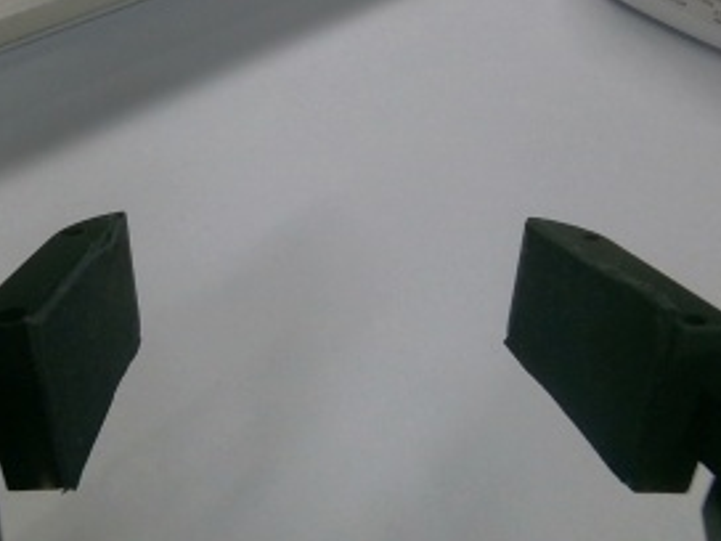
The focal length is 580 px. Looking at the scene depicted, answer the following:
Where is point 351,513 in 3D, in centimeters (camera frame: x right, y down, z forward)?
(-0.3, 6.5, 15.6)

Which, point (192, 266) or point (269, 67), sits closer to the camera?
point (192, 266)

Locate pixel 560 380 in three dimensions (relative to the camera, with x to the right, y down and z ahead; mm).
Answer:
(33, 18, 100)

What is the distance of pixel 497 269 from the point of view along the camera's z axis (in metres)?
0.209

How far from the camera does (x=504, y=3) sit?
0.922 feet

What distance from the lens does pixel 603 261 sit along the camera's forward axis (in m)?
0.093

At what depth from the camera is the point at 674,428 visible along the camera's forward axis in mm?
83

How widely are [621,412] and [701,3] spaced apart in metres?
0.284

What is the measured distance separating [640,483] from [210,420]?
0.105m

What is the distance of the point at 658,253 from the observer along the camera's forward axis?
0.237 m

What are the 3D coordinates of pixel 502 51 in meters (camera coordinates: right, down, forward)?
(0.062, -0.097, 0.265)

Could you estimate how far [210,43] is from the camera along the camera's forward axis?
214mm

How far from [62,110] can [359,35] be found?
0.406 ft

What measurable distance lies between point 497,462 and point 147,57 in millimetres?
181

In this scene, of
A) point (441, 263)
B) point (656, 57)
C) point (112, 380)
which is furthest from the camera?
point (656, 57)

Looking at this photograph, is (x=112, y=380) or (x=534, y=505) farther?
(x=534, y=505)

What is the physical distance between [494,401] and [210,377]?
0.288 ft

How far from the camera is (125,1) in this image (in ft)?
0.671

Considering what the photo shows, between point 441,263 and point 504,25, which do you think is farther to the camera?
point 504,25

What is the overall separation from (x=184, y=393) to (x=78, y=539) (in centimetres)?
4.3

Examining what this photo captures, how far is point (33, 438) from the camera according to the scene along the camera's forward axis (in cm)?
7.1

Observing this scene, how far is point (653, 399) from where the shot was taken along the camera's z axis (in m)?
0.082

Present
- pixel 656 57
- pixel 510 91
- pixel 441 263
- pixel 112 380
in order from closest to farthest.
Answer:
pixel 112 380, pixel 441 263, pixel 510 91, pixel 656 57
